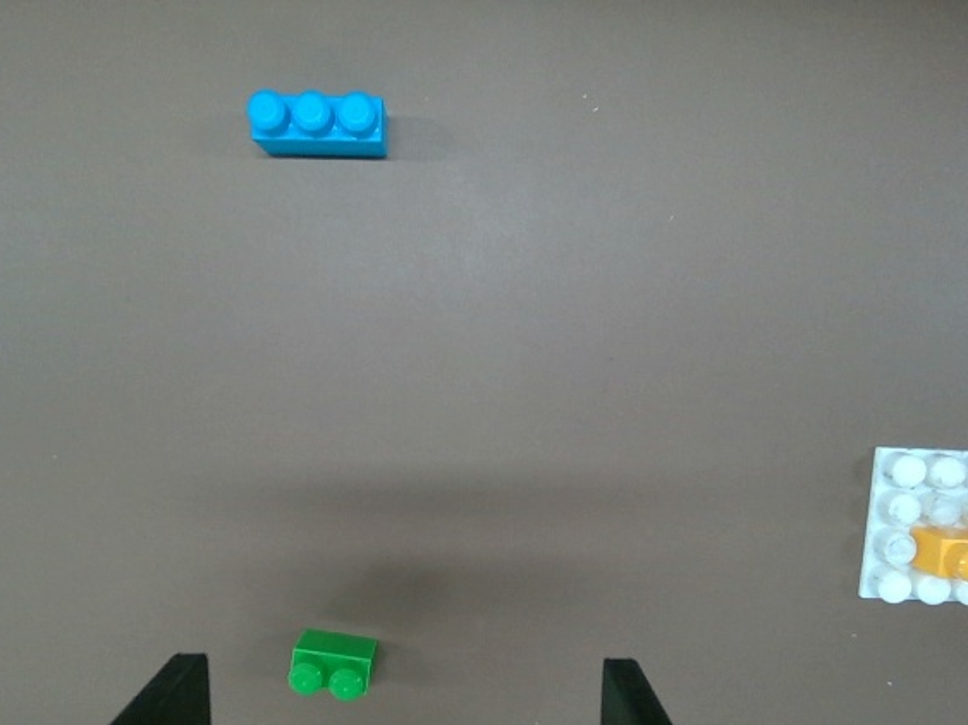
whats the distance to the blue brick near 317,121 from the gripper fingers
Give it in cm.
40.9 centimeters
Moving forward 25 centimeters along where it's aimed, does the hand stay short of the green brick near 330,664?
yes
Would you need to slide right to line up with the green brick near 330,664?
no
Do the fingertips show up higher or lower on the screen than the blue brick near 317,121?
lower
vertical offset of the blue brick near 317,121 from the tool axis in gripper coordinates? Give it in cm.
up 24.3 centimeters
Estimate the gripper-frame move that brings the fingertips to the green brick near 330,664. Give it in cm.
left 8.3 centimeters; down 15.8 centimeters; forward 34.0 centimeters
